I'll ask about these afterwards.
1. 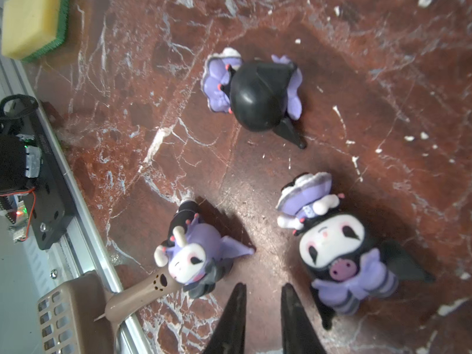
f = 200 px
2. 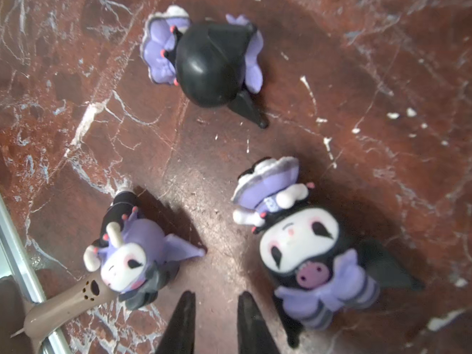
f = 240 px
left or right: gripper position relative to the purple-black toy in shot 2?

Left

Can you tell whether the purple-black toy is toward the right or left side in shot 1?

Right

